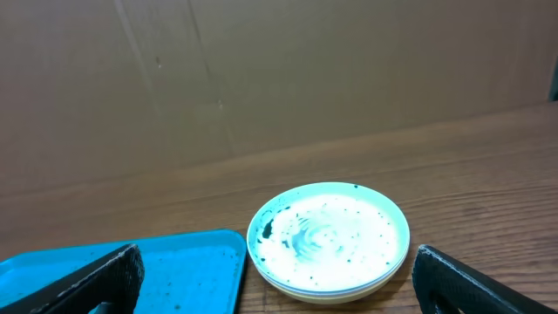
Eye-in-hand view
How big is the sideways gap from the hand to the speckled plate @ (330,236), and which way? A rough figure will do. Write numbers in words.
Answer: right by six centimetres
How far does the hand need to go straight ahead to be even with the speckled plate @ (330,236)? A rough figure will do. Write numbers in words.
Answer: twenty centimetres
